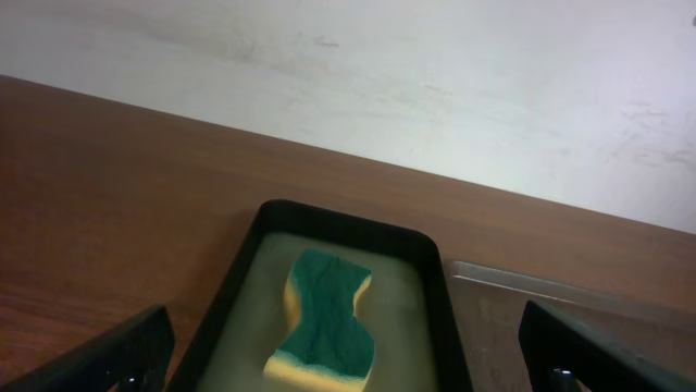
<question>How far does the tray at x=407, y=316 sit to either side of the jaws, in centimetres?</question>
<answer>Right: 5.5 centimeters</answer>
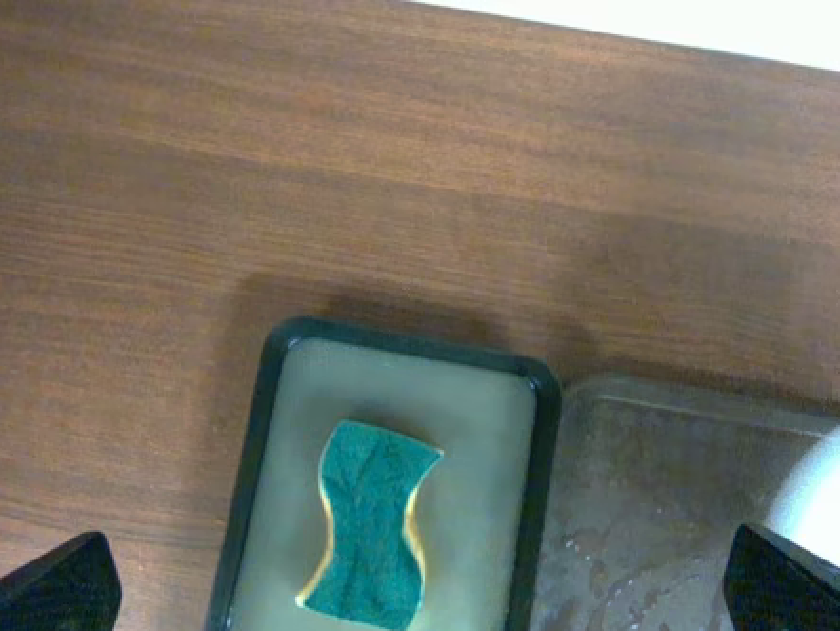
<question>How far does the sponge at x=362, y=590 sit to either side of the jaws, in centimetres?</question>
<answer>Left: 3.8 centimeters</answer>
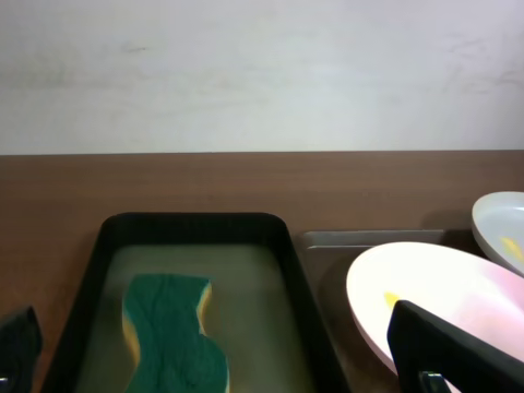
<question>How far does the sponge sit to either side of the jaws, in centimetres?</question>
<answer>Left: 2.5 centimeters</answer>
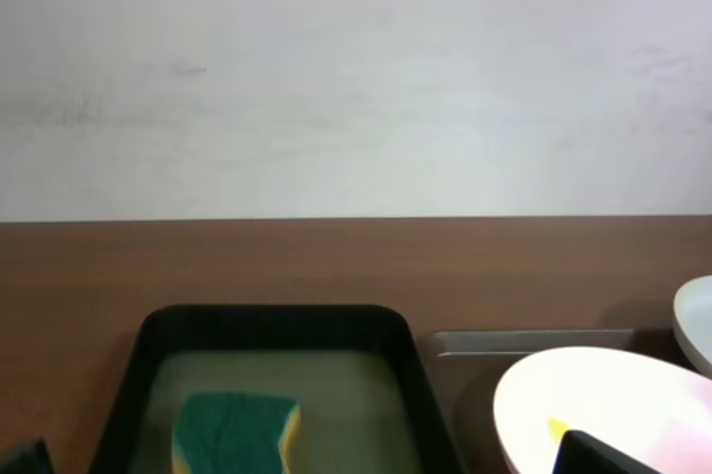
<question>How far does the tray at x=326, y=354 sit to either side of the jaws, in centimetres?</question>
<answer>Right: 1.4 centimeters</answer>
